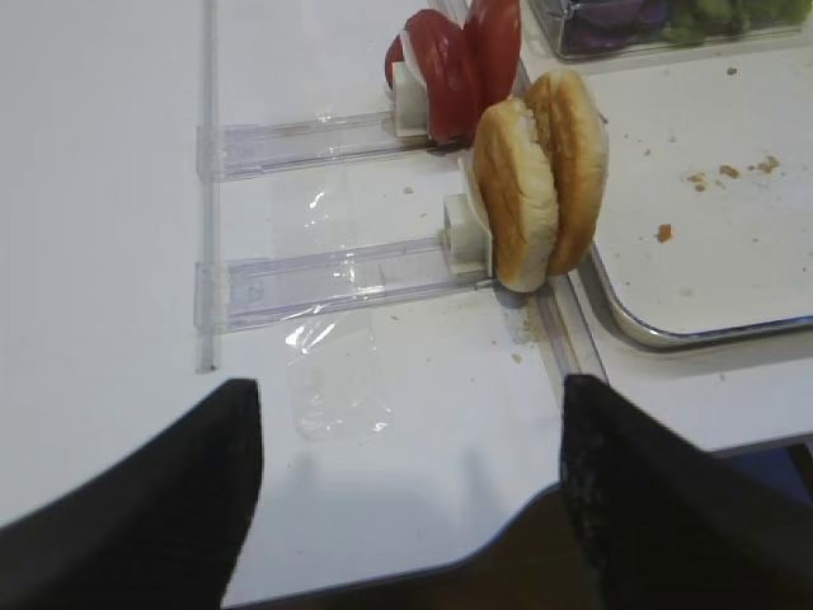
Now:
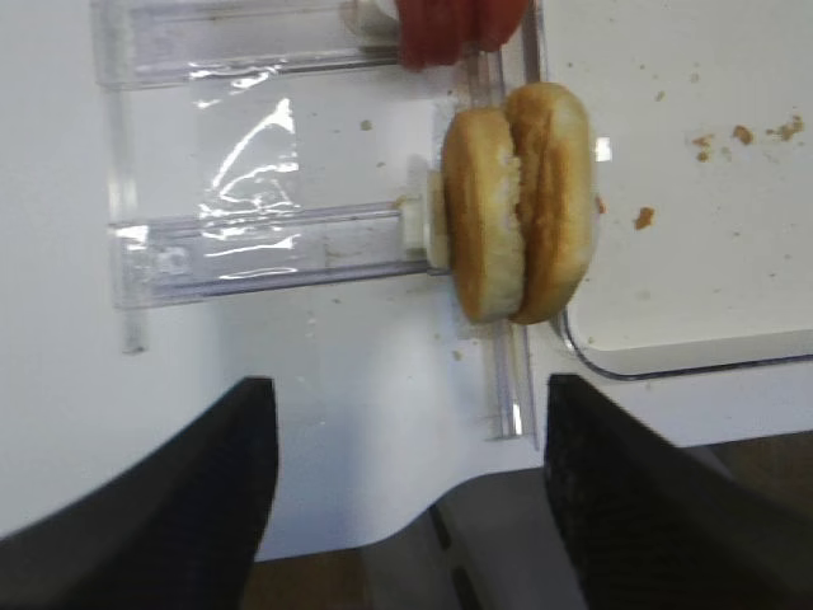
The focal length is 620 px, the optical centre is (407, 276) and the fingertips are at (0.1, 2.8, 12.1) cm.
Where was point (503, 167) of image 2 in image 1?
[519, 111]
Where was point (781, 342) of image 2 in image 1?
out of view
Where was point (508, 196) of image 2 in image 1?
[528, 128]
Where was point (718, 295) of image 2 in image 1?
[759, 289]
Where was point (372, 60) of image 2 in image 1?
[409, 151]
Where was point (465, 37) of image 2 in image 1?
[479, 103]
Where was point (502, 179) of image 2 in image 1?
[520, 118]
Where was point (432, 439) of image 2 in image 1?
[502, 441]
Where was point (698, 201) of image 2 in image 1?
[708, 218]
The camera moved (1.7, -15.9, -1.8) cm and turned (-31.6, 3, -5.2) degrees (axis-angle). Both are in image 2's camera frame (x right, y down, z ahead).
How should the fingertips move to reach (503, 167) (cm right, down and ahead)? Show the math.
In image 1: (519, 111)
Lens distortion: small
Corrected for the turn = (519, 111) rotated by (31.6, -3, 5.2) degrees = (562, -355)
Disparity in y = -355 - 167 = -522 px
Pixels from centre = -355 - 276 = -631 px
Depth = (focal length × move down - pixels from centre × move ahead) / disparity = (620 × (-15.9) - (-631) × (-1.8)) / (-522) = (-9858 - 1135.8) / (-522) = -10993.8 / (-522) = 21.1 cm
Right of the camera = (x - centre x) × depth / focal length = (503 - 407) × 21.1 / 620 = 3.3 cm
Down from the camera = (y - centre y) × depth / focal length = (167 - 276) × 21.1 / 620 = -3.7 cm
From the fingertips = (right, down, depth) - fingertips = (3.3, -3.7, 21.1) - (0.1, 2.8, 12.1) = (3.2, -6.5, 9.0) cm
Between the fingers? no
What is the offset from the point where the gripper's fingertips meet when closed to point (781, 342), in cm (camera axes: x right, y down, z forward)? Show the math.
In image 1: out of view, so can't triangulate
Depth by eye ≈ 30.1 cm
Right of the camera ≈ 17.9 cm
Down from the camera ≈ 3.2 cm
From the fingertips = (right, down, depth) - fingertips = (17.9, 3.2, 30.1) - (0.1, 2.8, 12.1) = (17.8, 0.4, 18.0) cm
Between the fingers? no
